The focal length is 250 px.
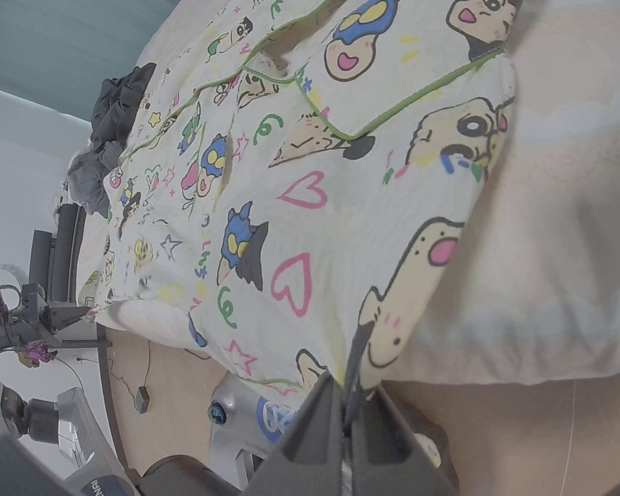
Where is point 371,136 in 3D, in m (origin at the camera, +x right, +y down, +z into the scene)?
(0.027, -0.049, 0.100)

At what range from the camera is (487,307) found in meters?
0.075

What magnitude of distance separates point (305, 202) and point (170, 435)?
63.99 inches

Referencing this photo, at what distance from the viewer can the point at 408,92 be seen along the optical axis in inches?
3.49

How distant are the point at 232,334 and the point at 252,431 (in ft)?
1.204

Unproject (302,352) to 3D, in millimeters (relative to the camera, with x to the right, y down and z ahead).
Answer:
(-3, 41, 94)

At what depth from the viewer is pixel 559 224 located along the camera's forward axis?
59 millimetres

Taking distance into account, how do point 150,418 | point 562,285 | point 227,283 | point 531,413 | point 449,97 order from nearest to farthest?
1. point 562,285
2. point 449,97
3. point 227,283
4. point 531,413
5. point 150,418

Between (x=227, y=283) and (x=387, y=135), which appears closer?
(x=387, y=135)

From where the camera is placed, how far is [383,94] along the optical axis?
9.7cm

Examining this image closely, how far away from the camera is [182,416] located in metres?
1.006

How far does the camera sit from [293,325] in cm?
9.6

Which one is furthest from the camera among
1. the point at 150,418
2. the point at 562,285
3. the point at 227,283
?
the point at 150,418

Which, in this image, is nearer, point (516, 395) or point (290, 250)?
point (290, 250)

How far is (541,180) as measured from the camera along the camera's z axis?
6.3cm

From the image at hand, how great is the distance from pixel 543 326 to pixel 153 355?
1656mm

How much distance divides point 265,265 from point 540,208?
0.362ft

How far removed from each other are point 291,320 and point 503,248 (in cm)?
8.5

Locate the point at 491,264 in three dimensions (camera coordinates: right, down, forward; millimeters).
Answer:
(64, 6, 74)

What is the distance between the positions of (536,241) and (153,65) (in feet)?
2.761

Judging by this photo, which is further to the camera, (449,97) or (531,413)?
(531,413)

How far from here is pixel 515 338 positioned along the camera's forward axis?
0.230 feet

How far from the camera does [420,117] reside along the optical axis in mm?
83
